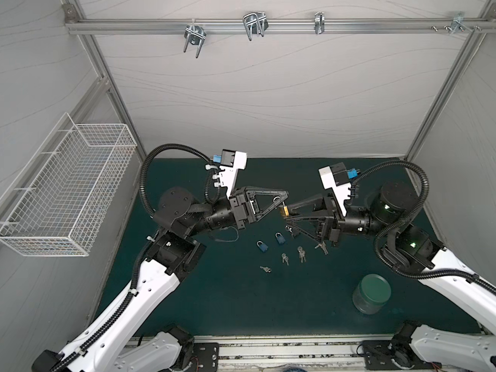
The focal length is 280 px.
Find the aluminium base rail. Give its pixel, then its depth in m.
(238, 355), 0.764 m
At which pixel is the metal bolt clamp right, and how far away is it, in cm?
(458, 21), 78.2 cm
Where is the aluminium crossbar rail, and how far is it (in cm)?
(74, 24), 78.3 cm
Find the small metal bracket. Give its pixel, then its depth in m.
(319, 24), 0.799 m
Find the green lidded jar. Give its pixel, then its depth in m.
(374, 291), 0.767 m
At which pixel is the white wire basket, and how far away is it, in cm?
(59, 204), 69.6 cm
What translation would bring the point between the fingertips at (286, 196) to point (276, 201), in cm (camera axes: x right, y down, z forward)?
-1.8, 0.8, -0.2
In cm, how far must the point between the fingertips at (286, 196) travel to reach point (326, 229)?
9.7
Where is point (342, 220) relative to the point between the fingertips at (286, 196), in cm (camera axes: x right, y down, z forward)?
9.7, 4.0, -4.2
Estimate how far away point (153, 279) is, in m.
0.47
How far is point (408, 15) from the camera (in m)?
0.83
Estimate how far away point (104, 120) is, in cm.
97.7
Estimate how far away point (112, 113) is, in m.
1.02
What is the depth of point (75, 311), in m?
0.81
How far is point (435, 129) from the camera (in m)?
1.11
